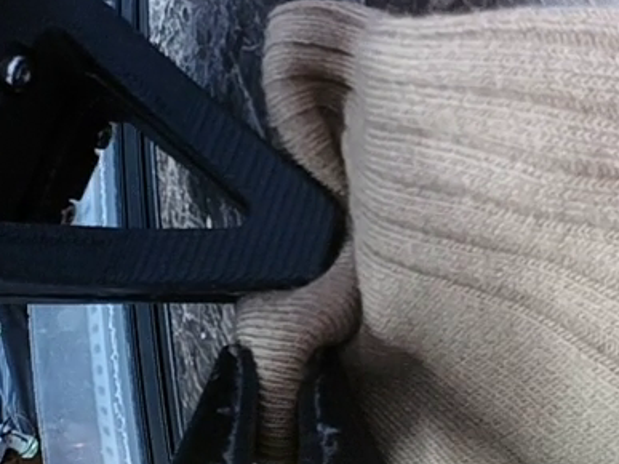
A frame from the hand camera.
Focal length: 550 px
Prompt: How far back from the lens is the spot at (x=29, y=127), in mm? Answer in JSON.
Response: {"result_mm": 90}

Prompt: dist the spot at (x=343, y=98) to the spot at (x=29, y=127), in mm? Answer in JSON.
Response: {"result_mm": 58}

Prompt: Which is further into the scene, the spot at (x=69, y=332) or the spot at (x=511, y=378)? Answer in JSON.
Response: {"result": "spot at (x=69, y=332)"}

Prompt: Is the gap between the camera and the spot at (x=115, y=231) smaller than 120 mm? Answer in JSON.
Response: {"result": true}

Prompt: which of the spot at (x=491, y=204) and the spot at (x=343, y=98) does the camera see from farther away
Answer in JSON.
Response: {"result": "spot at (x=343, y=98)"}

